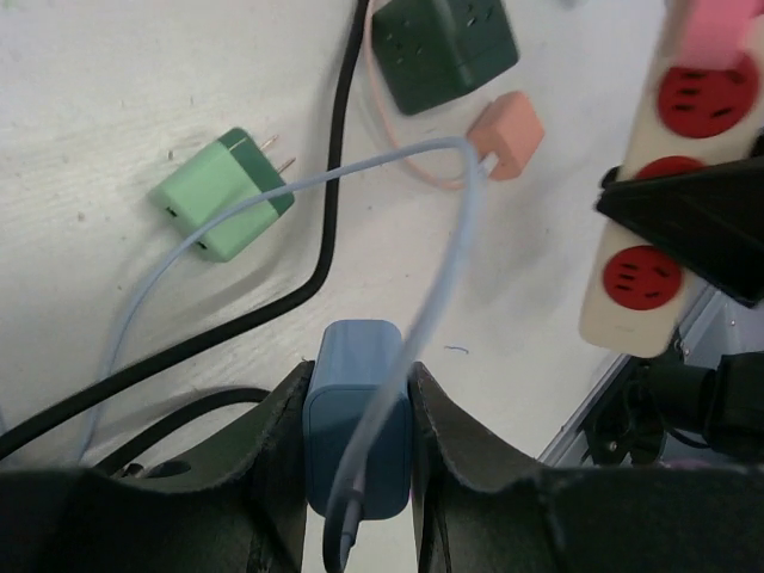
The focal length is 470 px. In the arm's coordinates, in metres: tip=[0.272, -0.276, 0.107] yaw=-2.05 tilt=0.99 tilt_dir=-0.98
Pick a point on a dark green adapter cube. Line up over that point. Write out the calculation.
Dark green adapter cube: at (438, 48)
Spot straight below the gripper: (250, 336)
Gap right in the picture ≈ 0.080 m
Gap up in the picture ≈ 0.146 m
Picture right, in the arm's axes = (cos(yaw), sin(yaw)) = (cos(-2.05), sin(-2.05)) = (-0.461, -0.887)
Picture up, in the arm's axes = (-sin(yaw), cos(yaw)) = (0.887, -0.461)
Move = gap right * picture right + gap up * picture up = 0.080 * (-0.461, -0.887) + 0.146 * (0.887, -0.461) = (0.093, -0.138) m
Goal = tip + move = (0.272, -0.276) + (0.093, -0.138) = (0.365, -0.414) m
Distance to move = sqrt(0.093^2 + (-0.138)^2) = 0.166 m
Already lined up (within 0.02 m)? 0.166 >= 0.02, so no
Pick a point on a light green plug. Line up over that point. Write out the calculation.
Light green plug: at (229, 172)
Spot straight below the gripper: (250, 336)
Gap right in the picture ≈ -0.020 m
Gap up in the picture ≈ 0.072 m
Picture right, in the arm's axes = (cos(yaw), sin(yaw)) = (cos(-2.05), sin(-2.05)) = (-0.461, -0.887)
Picture up, in the arm's axes = (-sin(yaw), cos(yaw)) = (0.887, -0.461)
Move = gap right * picture right + gap up * picture up = -0.020 * (-0.461, -0.887) + 0.072 * (0.887, -0.461) = (0.073, -0.015) m
Goal = tip + move = (0.272, -0.276) + (0.073, -0.015) = (0.345, -0.291) m
Distance to move = sqrt(0.073^2 + (-0.015)^2) = 0.075 m
Already lined up (within 0.02 m)? 0.075 >= 0.02, so no
